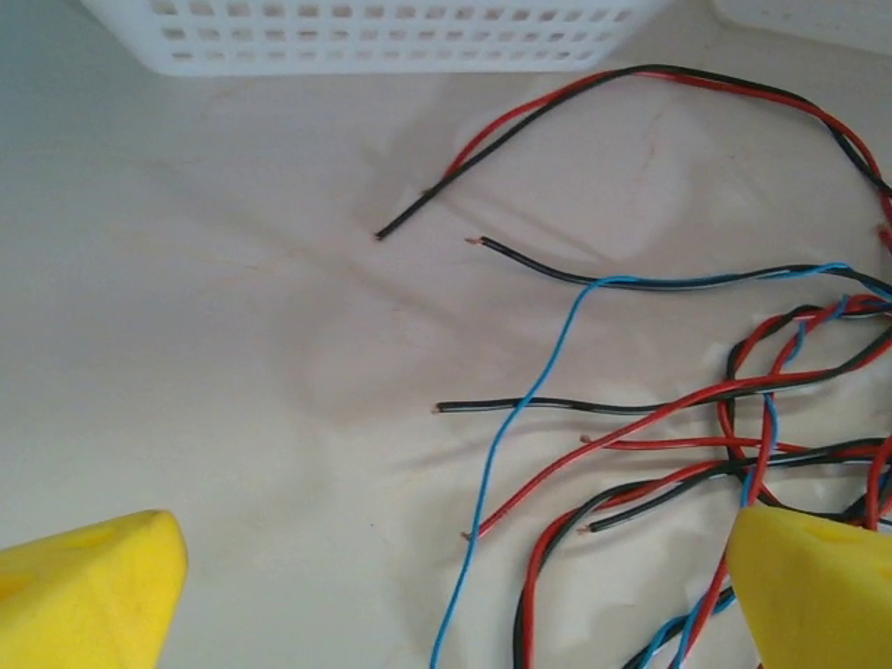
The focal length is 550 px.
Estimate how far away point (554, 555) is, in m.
0.184
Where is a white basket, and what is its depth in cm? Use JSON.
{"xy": [190, 38], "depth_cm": 17.3}
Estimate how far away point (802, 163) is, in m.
0.266
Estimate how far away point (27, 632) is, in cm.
6.2
